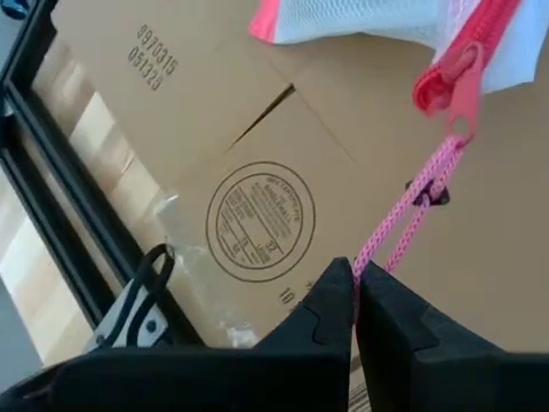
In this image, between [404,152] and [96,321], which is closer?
[404,152]

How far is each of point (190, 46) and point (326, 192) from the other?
0.164 metres

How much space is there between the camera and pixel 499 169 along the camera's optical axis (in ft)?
0.605

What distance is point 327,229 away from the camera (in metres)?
0.233

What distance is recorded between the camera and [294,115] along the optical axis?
247mm

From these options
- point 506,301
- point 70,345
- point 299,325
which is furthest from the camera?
point 70,345

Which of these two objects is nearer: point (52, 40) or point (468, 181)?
point (468, 181)

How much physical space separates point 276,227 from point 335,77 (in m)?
0.105

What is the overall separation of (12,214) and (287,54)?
387 mm

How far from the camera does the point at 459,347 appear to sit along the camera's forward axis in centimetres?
5.5

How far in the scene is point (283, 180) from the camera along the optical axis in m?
0.250

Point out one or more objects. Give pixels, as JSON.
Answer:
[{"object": "looped pink cord", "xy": [376, 258]}]

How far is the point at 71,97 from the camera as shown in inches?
15.30

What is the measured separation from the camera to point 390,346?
5.9 cm

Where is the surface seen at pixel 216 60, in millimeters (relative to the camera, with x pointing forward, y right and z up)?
(282, -43, 109)

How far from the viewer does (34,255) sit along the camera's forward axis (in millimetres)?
424

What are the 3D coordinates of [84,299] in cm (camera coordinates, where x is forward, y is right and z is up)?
(36.6, -18.0, -8.9)

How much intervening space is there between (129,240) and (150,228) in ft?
0.091
